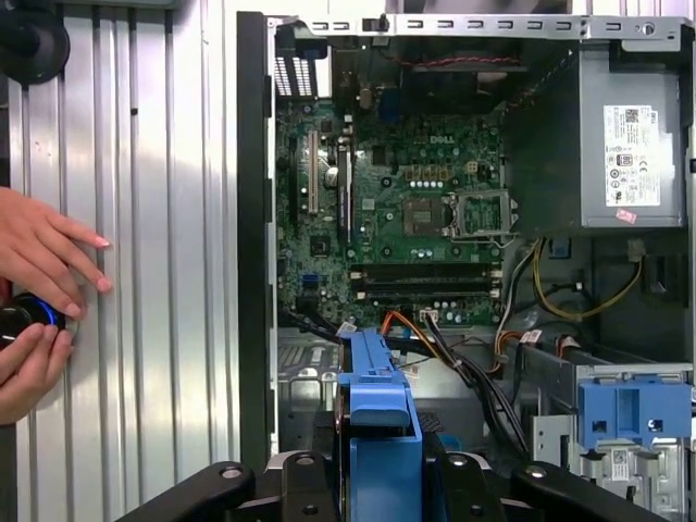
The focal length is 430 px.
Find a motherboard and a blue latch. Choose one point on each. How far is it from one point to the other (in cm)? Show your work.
Motherboard: at (395, 218), depth ≈ 47.0 cm
Blue latch: at (644, 408), depth ≈ 31.7 cm
Gap in the image plane ≈ 23.2 cm
Depth gap = 47.0 - 31.7 = 15.3 cm
Straight-line distance = √(gap in the image plane² + depth gap²) = √(23.2² + 15.3²) = 27.8 cm
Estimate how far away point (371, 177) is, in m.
0.470
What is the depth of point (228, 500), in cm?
9.9
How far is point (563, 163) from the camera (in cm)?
35.7
